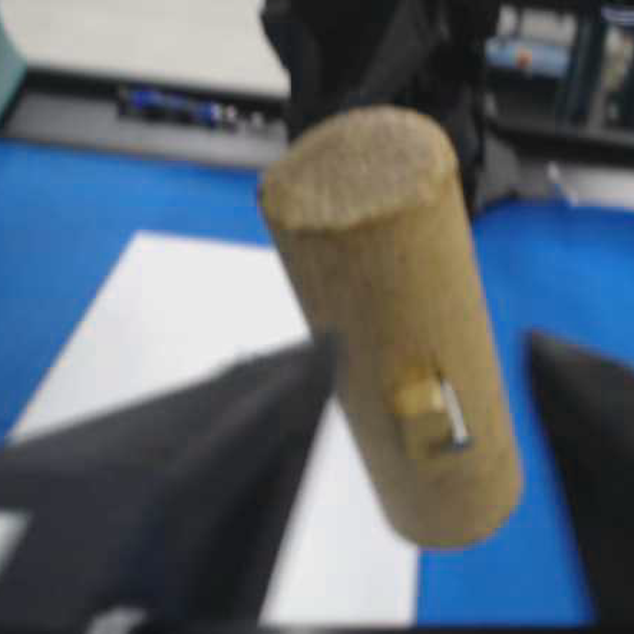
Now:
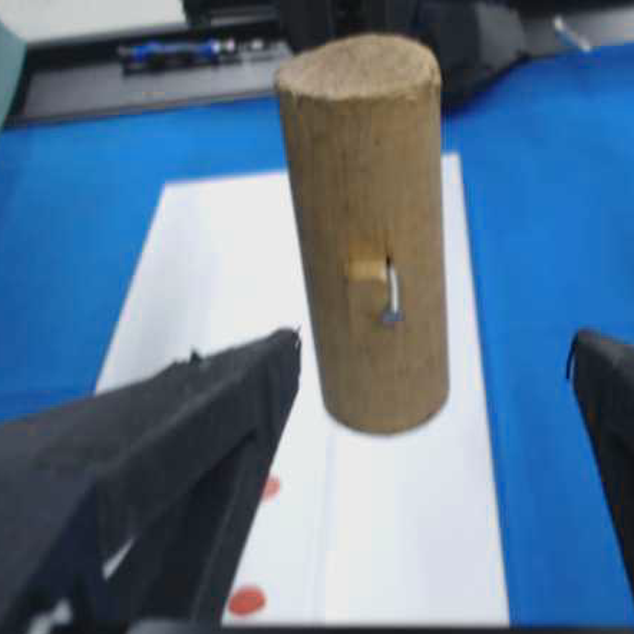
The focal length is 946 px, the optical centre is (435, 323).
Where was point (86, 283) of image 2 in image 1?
[34, 313]
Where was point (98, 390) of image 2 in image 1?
[21, 427]
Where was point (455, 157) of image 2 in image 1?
hidden
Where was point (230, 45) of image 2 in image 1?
[230, 114]
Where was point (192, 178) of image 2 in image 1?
[166, 234]
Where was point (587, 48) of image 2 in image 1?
[575, 201]
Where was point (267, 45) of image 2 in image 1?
[267, 123]
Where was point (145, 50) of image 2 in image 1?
[145, 99]
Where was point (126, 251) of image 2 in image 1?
[83, 291]
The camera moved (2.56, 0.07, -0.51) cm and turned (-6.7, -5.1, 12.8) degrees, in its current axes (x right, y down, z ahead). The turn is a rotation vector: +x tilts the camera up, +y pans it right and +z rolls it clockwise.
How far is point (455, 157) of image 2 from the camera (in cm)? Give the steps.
Match in image 1: hidden, so can't triangulate
Depth ≈ 68.0 cm
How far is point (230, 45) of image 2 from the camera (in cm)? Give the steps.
Match in image 1: (230, 114)
Lens distortion: small
With the camera's turn undone = (230, 114) rotated by (6.7, 5.1, -12.8) degrees = (257, 43)
Disparity in x = 257 − 230 = 27 px
Pixels from centre = 257 − 435 = -178 px
Depth = (focal length × move right − pixels from centre × move ahead) / disparity = (946 × 2.56 − (-178) × (-0.51)) / 27 = (2421.76 − 90.78) / 27 = 2330.98 / 27 = 86.3 cm
